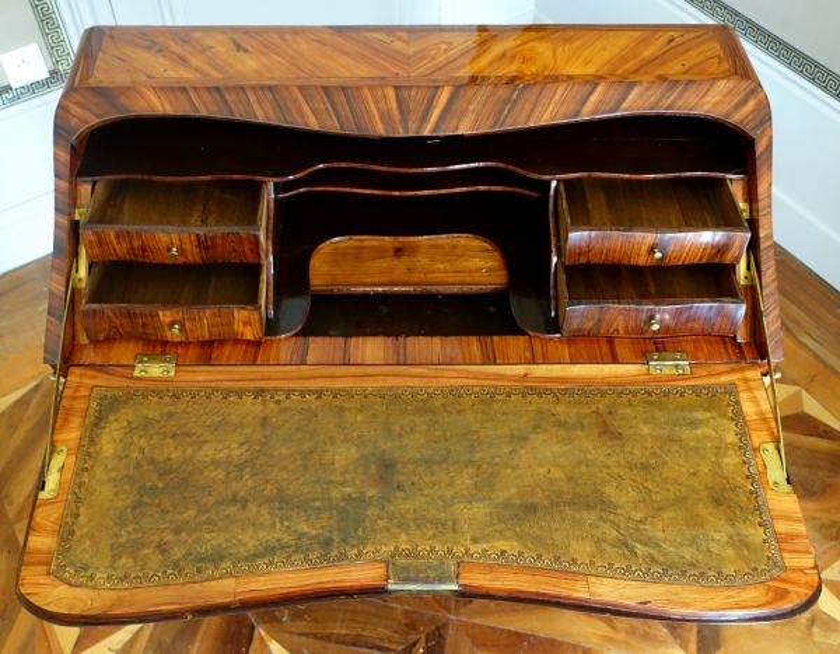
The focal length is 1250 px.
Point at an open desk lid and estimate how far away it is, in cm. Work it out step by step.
Position in the image: (417, 493)
Edge pixels: (42, 499), (793, 499)
Apparent size = 793 - 42 = 751 px
Actual size ≈ 80.9 cm
Distance = focal length × actual size / apparent size = 1250 × 80.9 / 751 = 134.7 cm
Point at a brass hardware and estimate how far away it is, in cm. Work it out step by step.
Position in the image: (770, 377)
Edge pixels: (751, 251), (784, 492)
Apparent size = √((784 - 751)² + (492 - 251)²) = 243 px
Actual size ≈ 27.2 cm
Distance = focal length × actual size / apparent size = 1250 × 27.2 / 243 = 139.9 cm
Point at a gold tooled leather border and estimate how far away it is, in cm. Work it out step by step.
Position in the image: (410, 552)
Edge pixels: (74, 490), (763, 496)
Apparent size = √((763 - 74)² + (496 - 490)²) = 689 px
Actual size ≈ 71.9 cm
Distance = focal length × actual size / apparent size = 1250 × 71.9 / 689 = 130.4 cm
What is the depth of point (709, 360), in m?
1.459
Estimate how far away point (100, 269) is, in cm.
146.9
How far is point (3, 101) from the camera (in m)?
1.850
